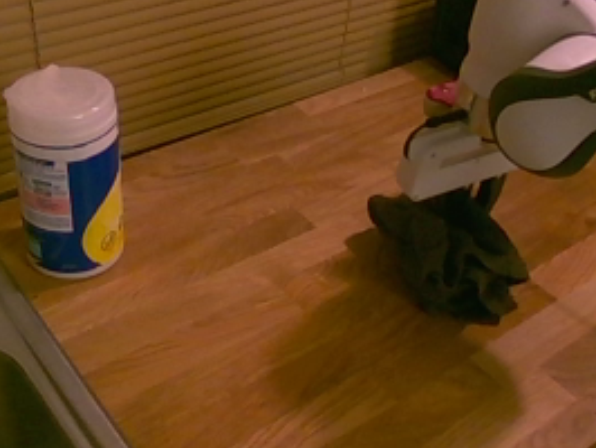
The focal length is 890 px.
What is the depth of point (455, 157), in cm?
91.4
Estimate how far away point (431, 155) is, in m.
0.89
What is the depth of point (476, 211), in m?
1.02
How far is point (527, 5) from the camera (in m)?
0.79
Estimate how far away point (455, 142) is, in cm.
89.3
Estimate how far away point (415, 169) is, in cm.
90.2
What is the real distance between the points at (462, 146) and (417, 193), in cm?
6.7
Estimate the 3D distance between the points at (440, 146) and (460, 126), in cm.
3.4
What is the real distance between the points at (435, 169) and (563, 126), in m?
0.21
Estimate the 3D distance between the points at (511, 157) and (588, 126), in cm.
7.6
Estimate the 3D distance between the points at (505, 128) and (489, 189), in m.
0.25
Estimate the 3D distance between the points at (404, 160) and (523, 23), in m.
0.20
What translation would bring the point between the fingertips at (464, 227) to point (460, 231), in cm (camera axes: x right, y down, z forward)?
-0.9, 0.3, -2.1
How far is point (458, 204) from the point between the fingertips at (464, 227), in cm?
5.8
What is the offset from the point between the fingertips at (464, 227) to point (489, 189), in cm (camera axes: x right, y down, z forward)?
1.9, -4.7, -5.1
